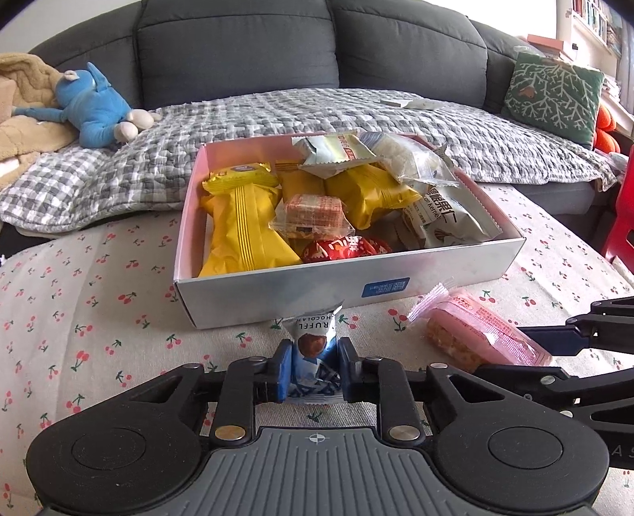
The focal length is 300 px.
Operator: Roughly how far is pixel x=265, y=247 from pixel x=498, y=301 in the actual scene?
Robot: 17.9 centimeters
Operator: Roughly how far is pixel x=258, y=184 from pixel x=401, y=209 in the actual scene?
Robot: 11.7 centimeters
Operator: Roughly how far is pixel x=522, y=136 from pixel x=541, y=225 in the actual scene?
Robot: 28.3 centimeters
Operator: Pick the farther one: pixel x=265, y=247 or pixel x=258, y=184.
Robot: pixel x=258, y=184
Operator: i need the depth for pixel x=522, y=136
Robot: 46.1 centimeters
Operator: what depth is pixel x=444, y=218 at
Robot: 19.1 centimeters
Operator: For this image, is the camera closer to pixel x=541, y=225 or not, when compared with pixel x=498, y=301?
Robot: no
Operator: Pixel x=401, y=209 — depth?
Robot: 22.5 centimeters
